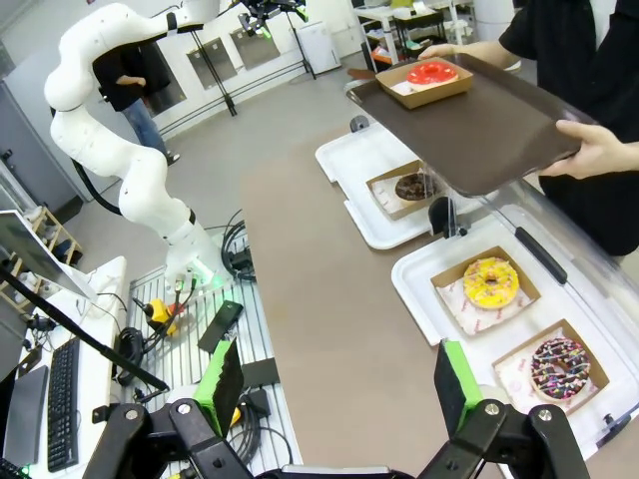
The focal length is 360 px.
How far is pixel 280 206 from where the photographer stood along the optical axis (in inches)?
36.43

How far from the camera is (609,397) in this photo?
365mm

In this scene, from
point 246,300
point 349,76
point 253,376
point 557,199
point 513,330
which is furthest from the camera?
point 349,76

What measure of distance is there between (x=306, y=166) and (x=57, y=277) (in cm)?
82.0

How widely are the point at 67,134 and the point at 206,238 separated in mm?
482

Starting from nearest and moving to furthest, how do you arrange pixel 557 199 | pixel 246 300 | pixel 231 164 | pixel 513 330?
pixel 513 330, pixel 557 199, pixel 246 300, pixel 231 164

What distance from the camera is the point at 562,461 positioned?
63mm

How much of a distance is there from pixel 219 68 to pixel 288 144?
178.5cm

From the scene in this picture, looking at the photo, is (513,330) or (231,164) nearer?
(513,330)

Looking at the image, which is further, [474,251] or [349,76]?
[349,76]

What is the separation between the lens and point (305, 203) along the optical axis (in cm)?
89.7

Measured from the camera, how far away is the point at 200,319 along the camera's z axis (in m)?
0.943

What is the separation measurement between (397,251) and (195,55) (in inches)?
158.76

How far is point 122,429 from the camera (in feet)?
0.262

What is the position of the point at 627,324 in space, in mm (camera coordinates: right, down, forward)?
(486, 122, 413)

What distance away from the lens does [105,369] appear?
85.5 centimetres

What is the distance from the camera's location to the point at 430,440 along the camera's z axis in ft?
1.455

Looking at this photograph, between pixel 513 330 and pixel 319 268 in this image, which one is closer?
pixel 513 330

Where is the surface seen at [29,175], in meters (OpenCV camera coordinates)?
(-3.797, -0.952, 3.576)

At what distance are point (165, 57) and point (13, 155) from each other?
2.372m

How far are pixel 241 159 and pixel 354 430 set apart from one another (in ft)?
9.293

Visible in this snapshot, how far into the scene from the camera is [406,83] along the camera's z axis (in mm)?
612

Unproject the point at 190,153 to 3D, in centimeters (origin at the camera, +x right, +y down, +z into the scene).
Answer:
(-135.9, -99.3, 354.9)
